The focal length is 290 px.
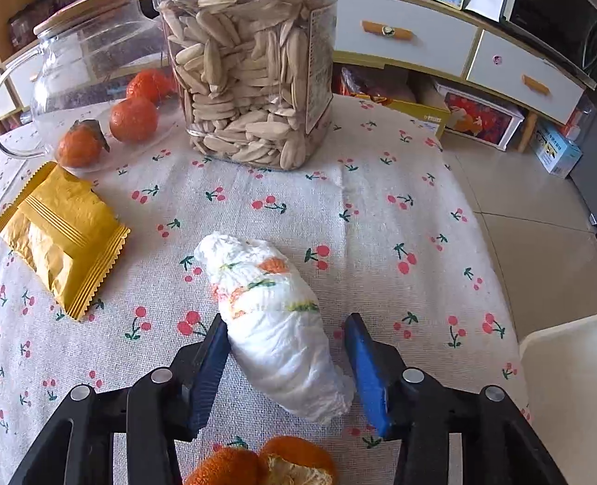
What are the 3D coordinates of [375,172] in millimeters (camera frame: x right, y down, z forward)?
(50, -46, 177)

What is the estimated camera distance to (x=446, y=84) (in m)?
0.666

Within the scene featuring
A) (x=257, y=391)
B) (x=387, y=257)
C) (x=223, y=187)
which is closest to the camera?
(x=257, y=391)

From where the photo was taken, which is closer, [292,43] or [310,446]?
[310,446]

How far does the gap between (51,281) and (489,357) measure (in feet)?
0.810

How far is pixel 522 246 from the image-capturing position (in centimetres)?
55.9

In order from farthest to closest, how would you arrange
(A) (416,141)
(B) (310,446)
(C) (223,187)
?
(A) (416,141)
(C) (223,187)
(B) (310,446)

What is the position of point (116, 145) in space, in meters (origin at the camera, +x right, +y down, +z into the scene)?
(-0.139, -0.076, 0.178)

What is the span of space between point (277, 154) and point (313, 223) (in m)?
0.049

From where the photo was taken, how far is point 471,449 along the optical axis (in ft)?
0.166

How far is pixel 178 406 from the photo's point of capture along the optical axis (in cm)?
6.6

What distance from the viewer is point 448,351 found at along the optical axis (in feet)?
0.394

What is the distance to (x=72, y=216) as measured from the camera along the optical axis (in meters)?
0.127

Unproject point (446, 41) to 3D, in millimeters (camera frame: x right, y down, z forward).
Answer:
(371, -501, 509)

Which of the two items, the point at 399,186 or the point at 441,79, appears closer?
the point at 399,186

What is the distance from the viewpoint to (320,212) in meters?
0.156

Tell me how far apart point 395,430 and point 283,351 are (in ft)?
0.146

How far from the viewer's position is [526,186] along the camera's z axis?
0.691 meters

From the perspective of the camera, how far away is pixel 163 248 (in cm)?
14.1

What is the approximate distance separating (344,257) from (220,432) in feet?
0.329

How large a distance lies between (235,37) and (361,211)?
0.115 m

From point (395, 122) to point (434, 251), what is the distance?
12.6cm

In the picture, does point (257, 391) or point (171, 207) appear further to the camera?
point (171, 207)
